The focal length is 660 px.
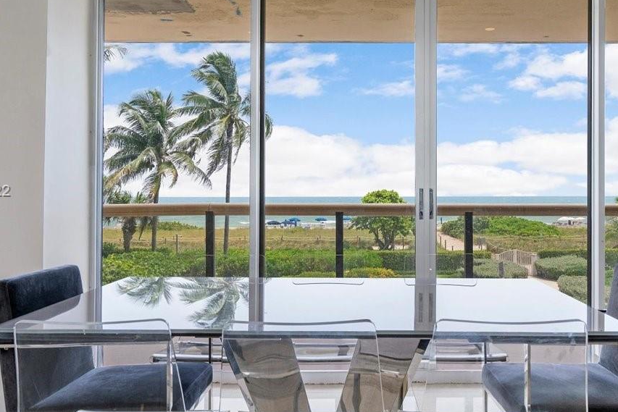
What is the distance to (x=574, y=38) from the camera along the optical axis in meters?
4.04

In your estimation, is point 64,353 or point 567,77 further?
point 567,77

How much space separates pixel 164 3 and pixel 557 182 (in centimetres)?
273

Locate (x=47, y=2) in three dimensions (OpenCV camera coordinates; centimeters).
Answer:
(-138, -108, 361)

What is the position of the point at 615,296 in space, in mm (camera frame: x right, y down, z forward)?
(1223, 361, 2562)

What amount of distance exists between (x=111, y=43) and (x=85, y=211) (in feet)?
3.50

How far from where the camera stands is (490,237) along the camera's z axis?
4110 mm

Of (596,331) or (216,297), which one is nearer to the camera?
(596,331)

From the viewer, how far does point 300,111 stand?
13.8 feet

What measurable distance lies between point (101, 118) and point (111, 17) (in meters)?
0.64

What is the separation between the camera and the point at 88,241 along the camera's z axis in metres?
4.19

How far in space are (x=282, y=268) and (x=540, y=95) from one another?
1.96 metres

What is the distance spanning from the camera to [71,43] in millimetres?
3933

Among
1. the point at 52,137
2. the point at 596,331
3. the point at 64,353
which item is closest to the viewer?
the point at 596,331

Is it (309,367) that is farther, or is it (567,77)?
(567,77)

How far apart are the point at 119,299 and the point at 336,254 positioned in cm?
188

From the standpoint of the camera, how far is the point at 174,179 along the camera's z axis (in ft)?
13.9

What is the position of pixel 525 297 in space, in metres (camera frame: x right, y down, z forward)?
(0.82, 0.35, 2.46)

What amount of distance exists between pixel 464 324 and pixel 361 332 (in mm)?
294

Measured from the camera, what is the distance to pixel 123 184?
4.24 m

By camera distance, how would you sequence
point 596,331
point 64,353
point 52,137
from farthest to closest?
1. point 52,137
2. point 64,353
3. point 596,331

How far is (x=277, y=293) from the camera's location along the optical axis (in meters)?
2.61

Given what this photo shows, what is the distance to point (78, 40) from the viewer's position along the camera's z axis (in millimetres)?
4042
